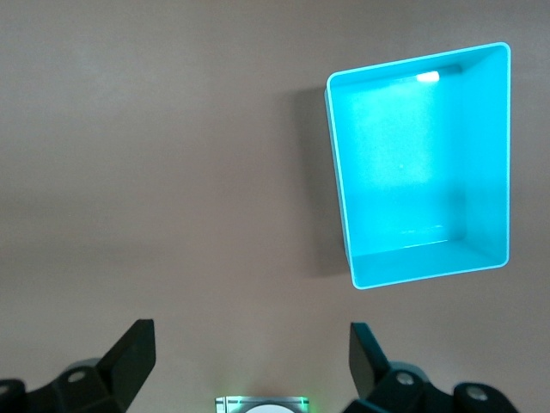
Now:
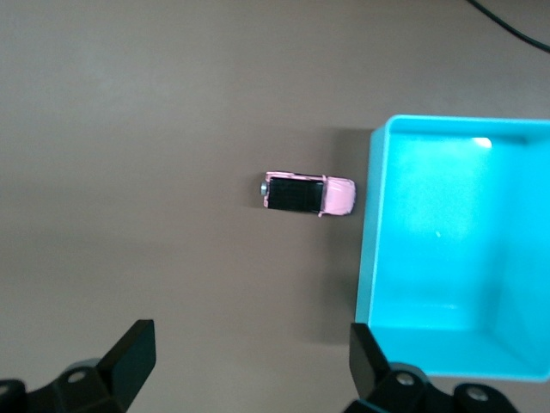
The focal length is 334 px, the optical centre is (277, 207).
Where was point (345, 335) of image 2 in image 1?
[340, 267]
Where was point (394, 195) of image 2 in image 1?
[357, 139]
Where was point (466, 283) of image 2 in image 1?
[433, 203]
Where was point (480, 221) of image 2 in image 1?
[435, 147]
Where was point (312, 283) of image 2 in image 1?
[302, 229]
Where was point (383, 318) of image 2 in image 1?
[369, 247]
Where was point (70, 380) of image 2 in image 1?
on the gripper
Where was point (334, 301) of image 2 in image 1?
[324, 240]
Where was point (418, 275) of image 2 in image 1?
[391, 204]
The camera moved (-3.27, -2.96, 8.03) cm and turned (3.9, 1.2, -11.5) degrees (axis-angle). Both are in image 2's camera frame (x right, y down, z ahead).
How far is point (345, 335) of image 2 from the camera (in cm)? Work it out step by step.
Match in image 1: (340, 267)
Lens distortion: small
Corrected for the turn = (340, 267) rotated by (-3.9, -1.2, 11.5) degrees = (318, 301)
Shift in y = 301 - 335 = -34 px
Pixels from centre = 301 - 207 = 94 px
Depth = (focal length · move down - pixels from centre · move ahead) / shift = (334 · (-2.96) - 94 · 8.03) / (-34) = (-988.64 - 754.82) / (-34) = -1743.46 / (-34) = 51.3 cm
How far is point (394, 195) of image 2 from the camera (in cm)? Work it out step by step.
Match in image 1: (357, 139)
Lens distortion: small
Corrected for the turn = (357, 139) rotated by (-3.9, -1.2, 11.5) degrees = (358, 179)
Shift in x = 358 - 394 = -36 px
Pixels from centre = 358 - 277 = 81 px
Depth = (focal length · move right - pixels from centre · move ahead) / shift = (334 · (-3.27) - 81 · 8.03) / (-36) = (-1092.18 - 650.43) / (-36) = -1742.61 / (-36) = 48.4 cm
